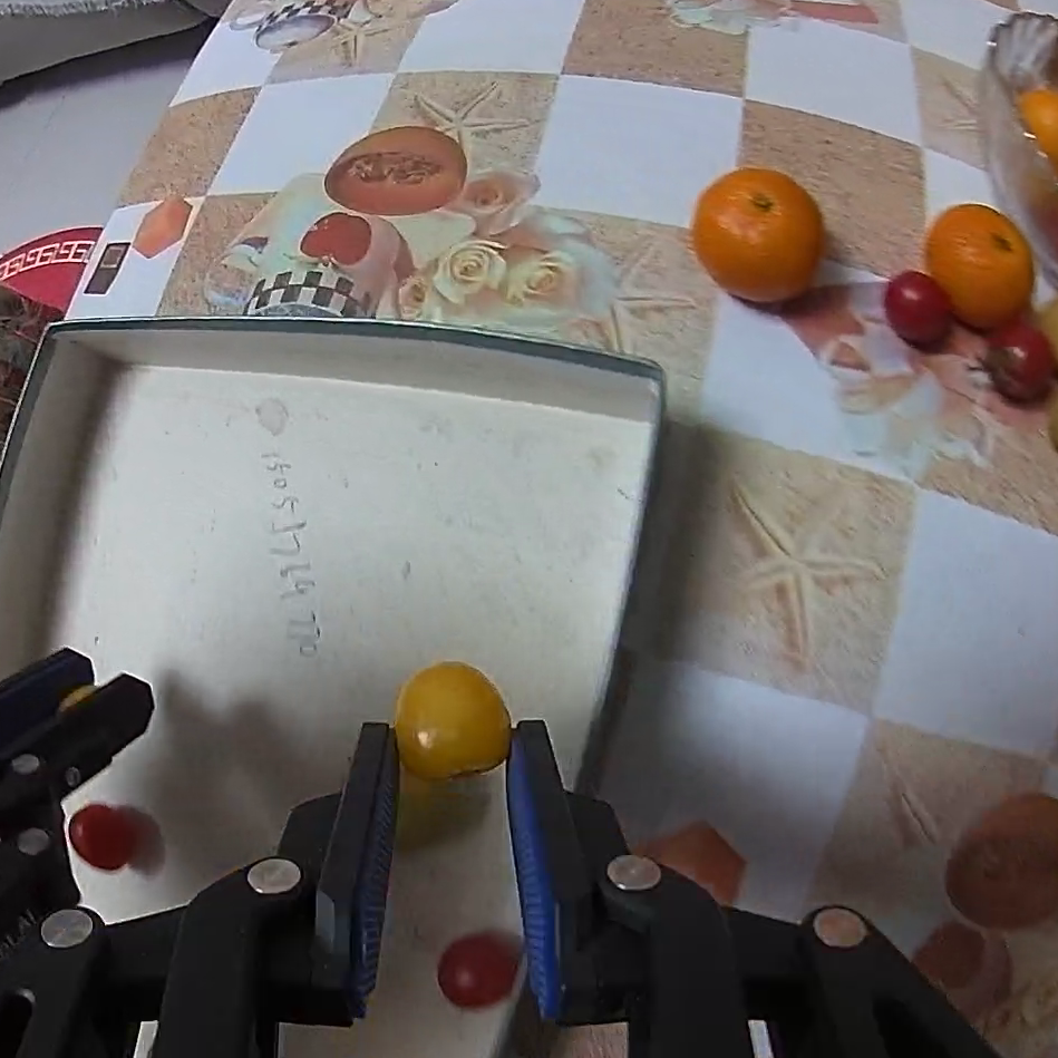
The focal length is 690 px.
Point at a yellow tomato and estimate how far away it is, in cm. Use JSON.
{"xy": [449, 719], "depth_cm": 11.3}
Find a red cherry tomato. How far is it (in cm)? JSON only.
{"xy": [479, 966], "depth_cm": 15.7}
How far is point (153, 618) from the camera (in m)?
0.21
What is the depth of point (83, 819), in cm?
19.3
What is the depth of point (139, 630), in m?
0.21
